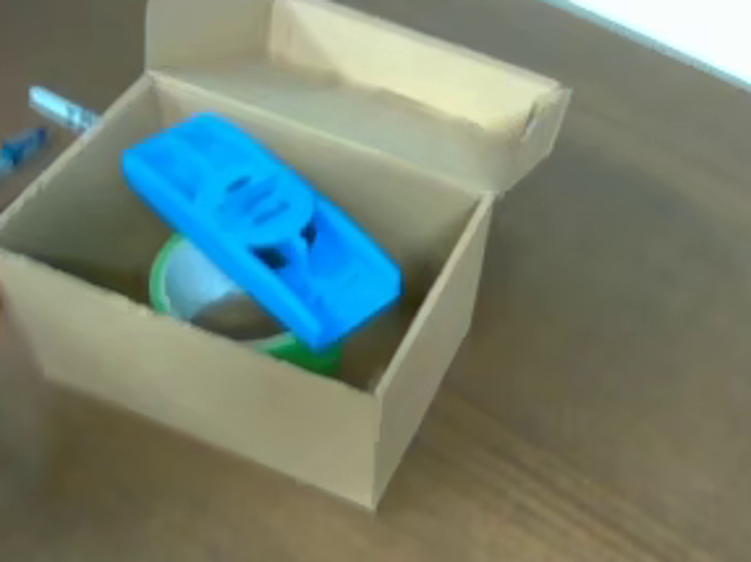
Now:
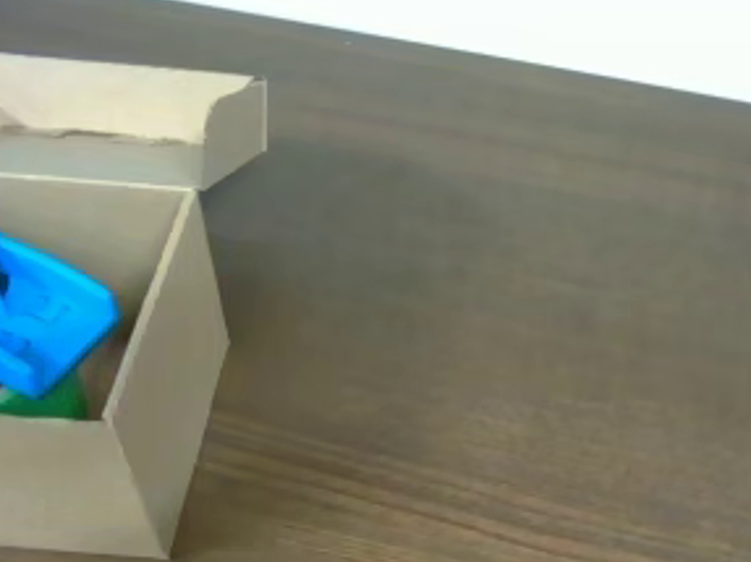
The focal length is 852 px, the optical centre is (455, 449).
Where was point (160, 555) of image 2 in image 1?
[369, 506]
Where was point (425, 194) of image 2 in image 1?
[680, 228]
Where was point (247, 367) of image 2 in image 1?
[479, 354]
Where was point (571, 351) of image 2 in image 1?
out of view
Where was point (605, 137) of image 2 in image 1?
out of view
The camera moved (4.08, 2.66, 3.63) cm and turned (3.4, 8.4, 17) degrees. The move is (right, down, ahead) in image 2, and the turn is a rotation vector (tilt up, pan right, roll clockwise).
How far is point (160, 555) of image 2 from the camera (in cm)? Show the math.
In image 1: (369, 506)
Lens distortion: small
Corrected for the turn = (369, 506) rotated by (-3.4, -8.4, -17) degrees = (270, 601)
Disparity in x = 270 − 160 = 110 px
Pixels from centre = 270 − 455 = -185 px
Depth = (focal length × move right − pixels from centre × move ahead) / disparity = (852 × 4.08 − (-185) × 3.63) / 110 = (3476.16 − (-671.55)) / 110 = 4147.71 / 110 = 37.7 cm
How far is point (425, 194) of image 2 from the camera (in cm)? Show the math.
In image 1: (680, 228)
Lens distortion: small
Corrected for the turn = (680, 228) rotated by (-3.4, -8.4, -17) degrees = (486, 249)
Disparity in x = 486 − 425 = 61 px
Pixels from centre = 486 − 455 = 31 px
Depth = (focal length × move right − pixels from centre × move ahead) / disparity = (852 × 4.08 − 31 × 3.63) / 61 = (3476.16 − 112.53) / 61 = 3363.63 / 61 = 55.1 cm
